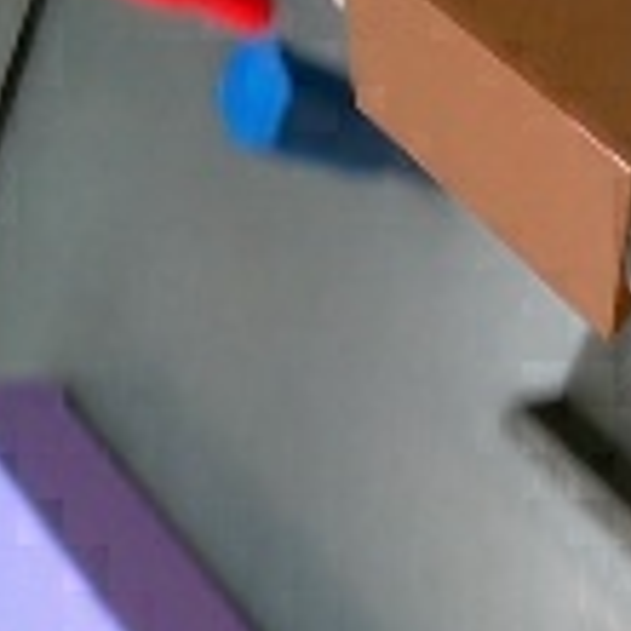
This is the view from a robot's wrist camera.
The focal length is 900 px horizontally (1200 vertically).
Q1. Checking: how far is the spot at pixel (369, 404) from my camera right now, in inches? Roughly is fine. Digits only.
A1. 13

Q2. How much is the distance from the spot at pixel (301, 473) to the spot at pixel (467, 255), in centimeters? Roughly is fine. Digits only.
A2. 9

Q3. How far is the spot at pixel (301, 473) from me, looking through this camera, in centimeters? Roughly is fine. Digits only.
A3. 34

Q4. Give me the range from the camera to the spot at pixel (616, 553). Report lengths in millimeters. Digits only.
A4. 272

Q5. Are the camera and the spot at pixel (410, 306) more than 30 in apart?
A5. Nope.

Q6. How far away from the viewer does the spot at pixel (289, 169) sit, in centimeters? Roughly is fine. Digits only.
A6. 34

